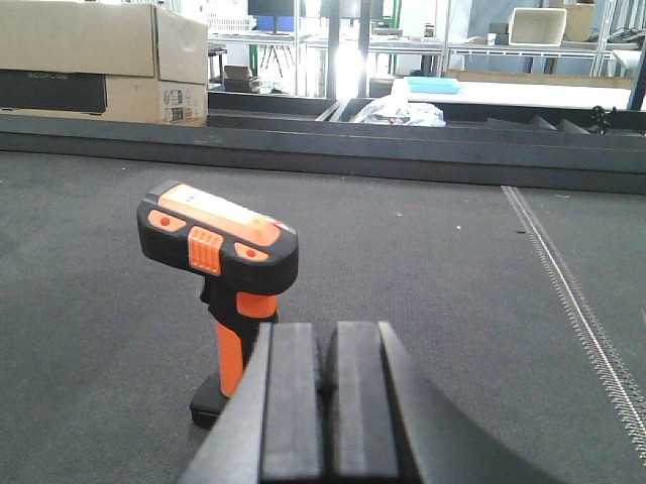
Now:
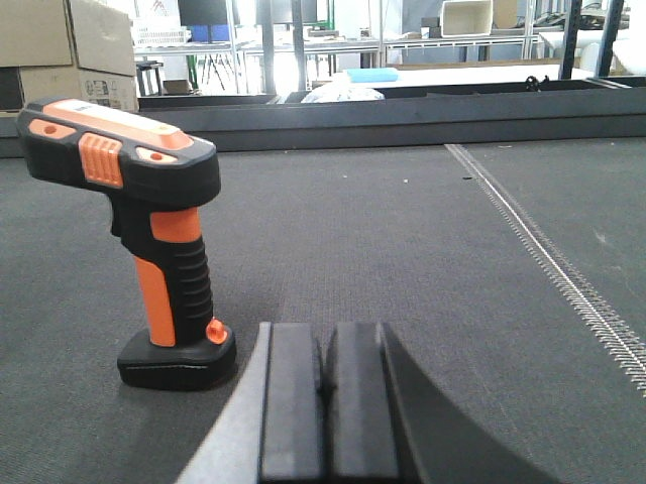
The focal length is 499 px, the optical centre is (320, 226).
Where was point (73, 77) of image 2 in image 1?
[153, 87]
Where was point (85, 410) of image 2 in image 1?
[161, 447]
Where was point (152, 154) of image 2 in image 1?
[248, 250]
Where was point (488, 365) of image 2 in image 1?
[522, 454]
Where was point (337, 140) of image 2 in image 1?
[394, 171]
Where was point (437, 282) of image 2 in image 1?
[481, 353]
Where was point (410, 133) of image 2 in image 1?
[467, 171]
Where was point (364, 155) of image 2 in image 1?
[420, 190]
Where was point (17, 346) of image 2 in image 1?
[103, 370]
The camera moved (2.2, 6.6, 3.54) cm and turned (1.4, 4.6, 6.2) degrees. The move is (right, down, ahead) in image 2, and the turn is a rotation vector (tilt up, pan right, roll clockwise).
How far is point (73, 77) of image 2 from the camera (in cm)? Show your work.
Same point in image 1: (153, 87)
Lens distortion: small
Without the rotation = (153, 87) rotated by (-1.4, -4.6, -6.2) degrees = (94, 117)
Shift in y = 117 − 77 = 40 px
Pixels from centre = 117 − 226 = -109 px
Depth = (focal length × move down − pixels from centre × move ahead) / shift = (499 × 6.6 − (-109) × 3.54) / 40 = (3293.4 − (-385.86)) / 40 = 3679.26 / 40 = 92.0 cm
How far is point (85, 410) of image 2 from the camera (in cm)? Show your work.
Same point in image 1: (161, 447)
Lens distortion: small
Without the rotation = (161, 447) rotated by (-1.4, -4.6, -6.2) degrees = (140, 487)
Shift in y = 487 − 410 = 77 px
Pixels from centre = 487 − 226 = 261 px
Depth = (focal length × move down − pixels from centre × move ahead) / shift = (499 × 6.6 − 261 × 3.54) / 77 = (3293.4 − 923.94) / 77 = 2369.46 / 77 = 30.8 cm
